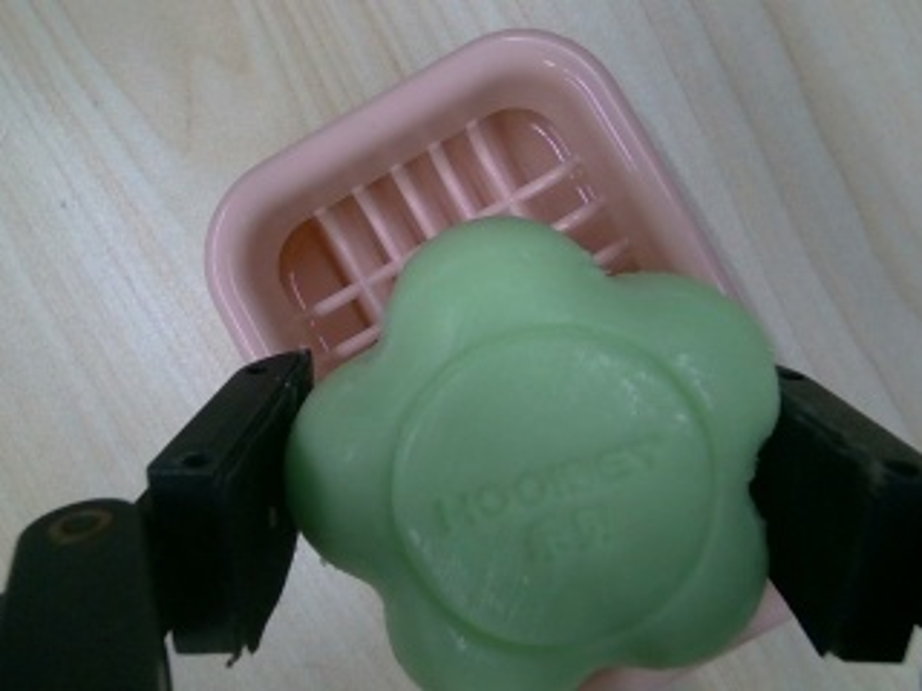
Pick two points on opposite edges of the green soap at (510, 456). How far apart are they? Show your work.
Physical size ≈ 5.6 cm
Edges: (291, 441), (751, 473)
Size in pixels = √((751 - 291)² + (473 - 441)²) = 461 px
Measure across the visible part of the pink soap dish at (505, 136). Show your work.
Physical size ≈ 8.4 cm
Edges: (207, 245), (656, 154)
Size in pixels = √((656 - 207)² + (245 - 154)²) = 458 px
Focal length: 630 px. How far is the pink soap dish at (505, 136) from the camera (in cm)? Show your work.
Distance from the camera = focal length · physical size / size in pixels = 630 · 8.4 / 458 = 11.6 cm
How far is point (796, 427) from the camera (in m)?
0.08
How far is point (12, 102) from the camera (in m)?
0.15
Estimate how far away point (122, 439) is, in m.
0.15
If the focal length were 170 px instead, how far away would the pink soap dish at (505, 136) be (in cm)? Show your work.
Distance from the camera = focal length · physical size / size in pixels = 170 · 8.4 / 458 = 3.1 cm
